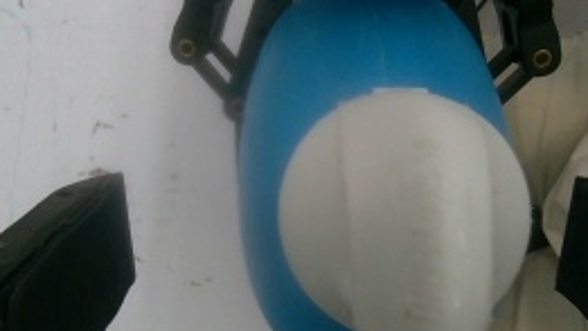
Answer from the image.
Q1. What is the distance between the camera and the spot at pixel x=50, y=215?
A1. 92 millimetres from the camera.

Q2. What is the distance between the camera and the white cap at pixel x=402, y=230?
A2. Estimated at 53 millimetres.

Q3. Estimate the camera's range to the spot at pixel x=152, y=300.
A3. Roughly 336 millimetres from the viewpoint.

